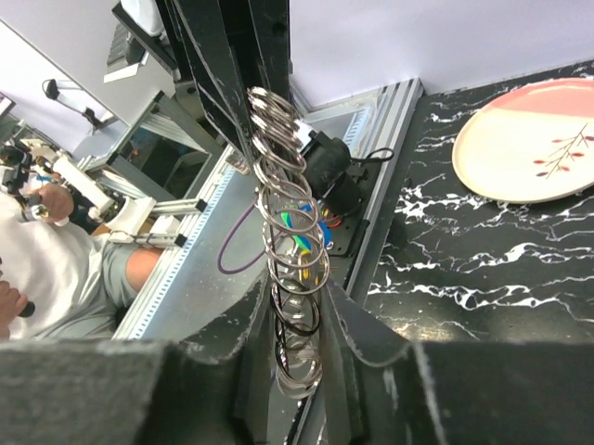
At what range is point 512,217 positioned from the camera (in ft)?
1.466

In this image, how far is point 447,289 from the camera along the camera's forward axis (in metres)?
0.444

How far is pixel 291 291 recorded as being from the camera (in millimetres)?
132

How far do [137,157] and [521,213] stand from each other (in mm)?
2877

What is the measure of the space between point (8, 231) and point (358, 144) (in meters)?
0.946

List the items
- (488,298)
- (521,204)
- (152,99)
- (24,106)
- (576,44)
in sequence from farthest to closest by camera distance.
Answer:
(24,106), (152,99), (576,44), (521,204), (488,298)

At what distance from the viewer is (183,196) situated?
2727 millimetres

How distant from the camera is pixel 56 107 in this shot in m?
2.755

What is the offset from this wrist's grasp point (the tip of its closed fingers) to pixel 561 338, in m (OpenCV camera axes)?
(0.255, 0.090, 0.200)

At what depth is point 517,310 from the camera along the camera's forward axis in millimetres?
386

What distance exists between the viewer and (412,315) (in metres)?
0.452

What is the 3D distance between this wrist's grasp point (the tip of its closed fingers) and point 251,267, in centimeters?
55.5

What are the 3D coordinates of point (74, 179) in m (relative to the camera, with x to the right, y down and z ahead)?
(-0.622, -0.130, 0.991)

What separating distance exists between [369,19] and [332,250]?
1.422 ft

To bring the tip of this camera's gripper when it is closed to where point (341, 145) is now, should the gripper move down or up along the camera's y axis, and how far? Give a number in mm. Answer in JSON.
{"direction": "up", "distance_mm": 139}

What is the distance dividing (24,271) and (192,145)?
1677mm

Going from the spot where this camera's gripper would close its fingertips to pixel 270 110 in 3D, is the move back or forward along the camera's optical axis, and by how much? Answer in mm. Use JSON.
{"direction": "forward", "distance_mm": 33}

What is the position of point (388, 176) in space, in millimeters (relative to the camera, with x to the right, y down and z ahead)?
(149, -85, 619)

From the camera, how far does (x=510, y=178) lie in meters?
0.469

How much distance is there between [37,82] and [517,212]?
325.5 cm

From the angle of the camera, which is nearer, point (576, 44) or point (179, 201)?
point (576, 44)

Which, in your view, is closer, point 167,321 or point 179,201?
point 167,321

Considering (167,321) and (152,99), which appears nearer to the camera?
(167,321)

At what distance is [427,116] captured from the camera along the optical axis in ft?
2.112

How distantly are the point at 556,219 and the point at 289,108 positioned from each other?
0.379 meters

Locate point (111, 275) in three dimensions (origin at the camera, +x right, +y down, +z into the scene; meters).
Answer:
(-0.575, 0.150, 1.100)

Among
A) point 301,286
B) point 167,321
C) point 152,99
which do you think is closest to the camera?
point 301,286
